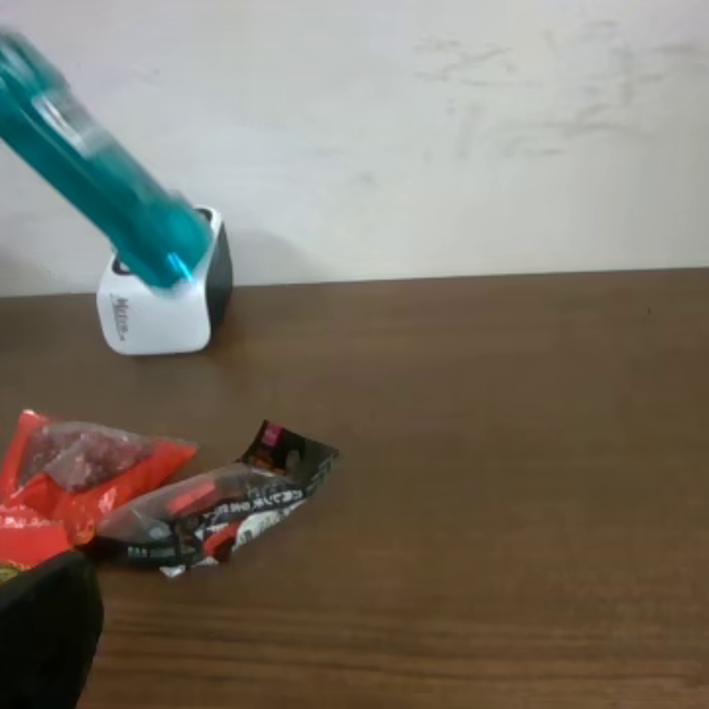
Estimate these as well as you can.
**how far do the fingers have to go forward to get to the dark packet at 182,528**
Approx. 175 millimeters.

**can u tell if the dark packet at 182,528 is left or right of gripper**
Left, judging by the image.

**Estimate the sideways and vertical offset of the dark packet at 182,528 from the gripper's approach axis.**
Move 110 millimeters to the left and 136 millimeters down.

